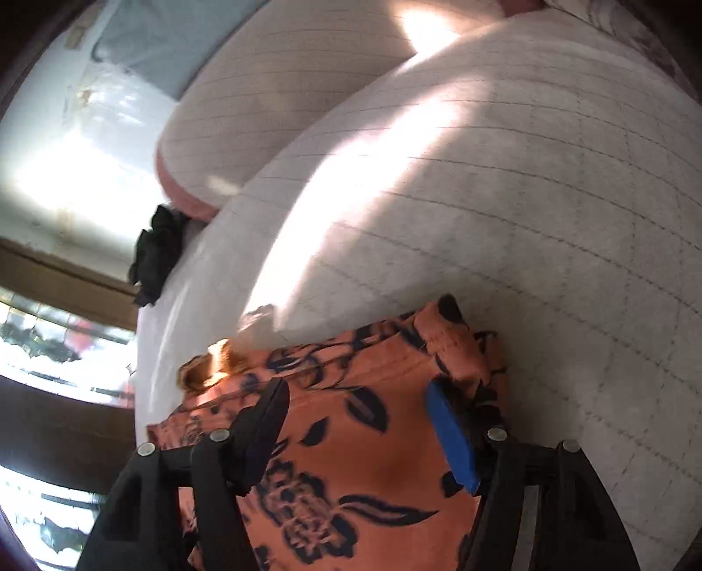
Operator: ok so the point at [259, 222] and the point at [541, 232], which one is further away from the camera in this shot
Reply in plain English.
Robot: Between the point at [259, 222] and the point at [541, 232], the object deeper in the scene is the point at [259, 222].
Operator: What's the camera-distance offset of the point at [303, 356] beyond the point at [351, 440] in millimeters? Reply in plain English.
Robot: Seen from the camera, the point at [303, 356] lies further off than the point at [351, 440] by about 45 millimetres.
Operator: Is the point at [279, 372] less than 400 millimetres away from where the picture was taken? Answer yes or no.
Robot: yes
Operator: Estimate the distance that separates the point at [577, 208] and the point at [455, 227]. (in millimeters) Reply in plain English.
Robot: In the real scene, the point at [577, 208] and the point at [455, 227] are separated by 74 millimetres, point to point.
